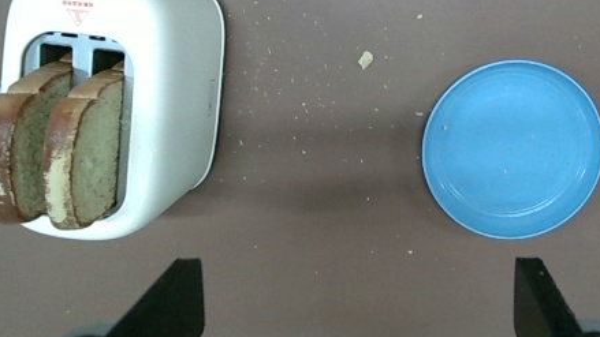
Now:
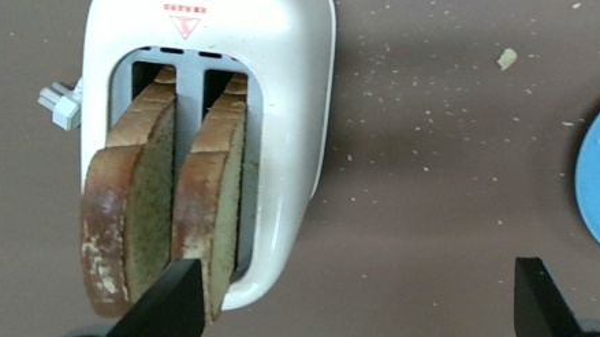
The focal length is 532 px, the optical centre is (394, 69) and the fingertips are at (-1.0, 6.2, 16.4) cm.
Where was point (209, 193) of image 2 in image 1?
[72, 121]
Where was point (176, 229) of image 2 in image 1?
[47, 145]
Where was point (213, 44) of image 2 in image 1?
[98, 29]
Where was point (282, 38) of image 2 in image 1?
[149, 26]
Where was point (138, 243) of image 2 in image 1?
[27, 165]
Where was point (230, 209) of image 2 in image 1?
[105, 150]
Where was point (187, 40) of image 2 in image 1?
[79, 26]
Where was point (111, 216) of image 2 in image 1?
[2, 136]
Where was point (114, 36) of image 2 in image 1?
[26, 24]
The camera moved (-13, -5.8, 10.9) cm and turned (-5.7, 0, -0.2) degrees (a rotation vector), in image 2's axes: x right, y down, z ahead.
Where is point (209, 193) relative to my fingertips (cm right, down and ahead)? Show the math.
Same point in image 1: (72, 121)
Lens distortion: small
With the camera's turn undone = (72, 121) rotated by (5.7, 0, 0.2) degrees = (73, 67)
Disparity in x = 73 − 209 = -136 px
Pixels from centre = 73 − 394 = -321 px
Depth = (focal length × move right − pixels from centre × move ahead) ÷ disparity = (532 × (-13) − (-321) × 10.9) ÷ (-136) = (-6916 − (-3498.9)) ÷ (-136) = -3417.1 ÷ (-136) = 25.1 cm
Right of the camera = (x − centre x) × depth ÷ focal length = (209 − 394) × 25.1 ÷ 532 = -8.7 cm
Down from the camera = (y − centre y) × depth ÷ focal length = (193 − 69) × 25.1 ÷ 532 = 5.9 cm
From the fingertips = (right, down, depth) − fingertips = (-8.7, 5.9, 25.1) − (-1.0, 6.2, 16.4) = (-7.7, -0.3, 8.7) cm
Between the fingers? no
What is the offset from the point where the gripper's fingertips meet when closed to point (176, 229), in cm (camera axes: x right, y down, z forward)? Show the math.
Same point in image 1: (47, 145)
Lens distortion: small
With the camera's turn undone = (47, 145) rotated by (5.7, 0, 0.2) degrees = (50, 90)
Disparity in y = 90 − 229 = -139 px
Pixels from centre = 90 − 69 = 21 px
Depth = (focal length × move down − pixels from centre × move ahead) ÷ disparity = (532 × (-5.8) − 21 × 10.9) ÷ (-139) = (-3085.6 − 228.9) ÷ (-139) = -3314.5 ÷ (-139) = 23.8 cm
Right of the camera = (x − centre x) × depth ÷ focal length = (176 − 394) × 23.8 ÷ 532 = -9.8 cm
Down from the camera = (y − centre y) × depth ÷ focal length = (229 − 69) × 23.8 ÷ 532 = 7.2 cm
From the fingertips = (right, down, depth) − fingertips = (-9.8, 7.2, 23.8) − (-1.0, 6.2, 16.4) = (-8.8, 1.0, 7.4) cm
Between the fingers? no
